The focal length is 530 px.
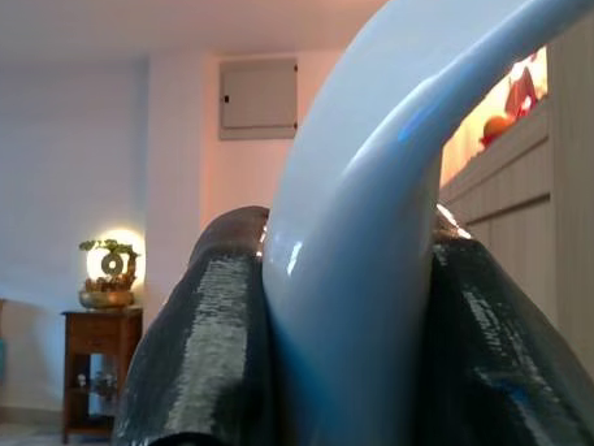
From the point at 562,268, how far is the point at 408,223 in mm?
894

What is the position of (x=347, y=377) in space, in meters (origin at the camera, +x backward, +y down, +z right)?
(-0.064, 0.018, 0.006)

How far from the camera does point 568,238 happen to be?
0.853 meters

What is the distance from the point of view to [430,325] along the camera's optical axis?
0.066m

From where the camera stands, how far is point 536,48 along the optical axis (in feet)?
0.209

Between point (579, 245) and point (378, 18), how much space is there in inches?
34.83

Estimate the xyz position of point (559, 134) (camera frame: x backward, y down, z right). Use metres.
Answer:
(-0.854, -0.138, 0.405)

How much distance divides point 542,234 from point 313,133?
92.8 centimetres

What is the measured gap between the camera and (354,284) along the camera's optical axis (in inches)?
2.35

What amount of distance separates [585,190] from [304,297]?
2.952ft

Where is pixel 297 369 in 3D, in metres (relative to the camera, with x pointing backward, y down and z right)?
(-0.064, 0.018, 0.000)

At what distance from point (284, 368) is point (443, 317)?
0.020 m

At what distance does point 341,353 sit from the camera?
6.2 cm

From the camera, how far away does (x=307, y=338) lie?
6.3cm

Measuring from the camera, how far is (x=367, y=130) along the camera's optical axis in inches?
2.31

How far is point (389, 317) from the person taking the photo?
62 mm

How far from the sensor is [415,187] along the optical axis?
0.058 meters
